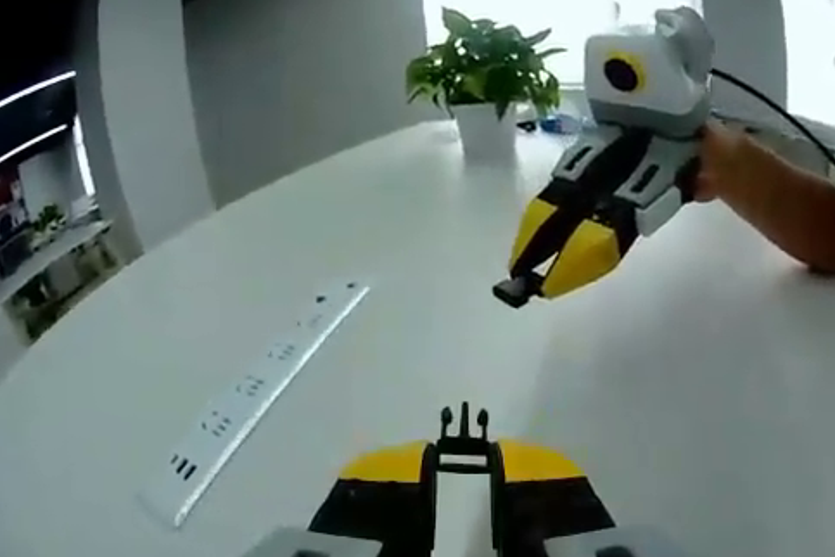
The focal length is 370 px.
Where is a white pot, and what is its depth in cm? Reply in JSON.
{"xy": [488, 139], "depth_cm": 81.0}
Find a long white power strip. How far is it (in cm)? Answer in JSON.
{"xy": [196, 460], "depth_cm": 17.4}
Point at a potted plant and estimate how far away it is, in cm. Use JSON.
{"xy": [488, 66], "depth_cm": 68.3}
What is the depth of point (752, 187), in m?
0.20
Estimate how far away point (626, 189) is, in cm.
18.5
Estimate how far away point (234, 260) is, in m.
0.45
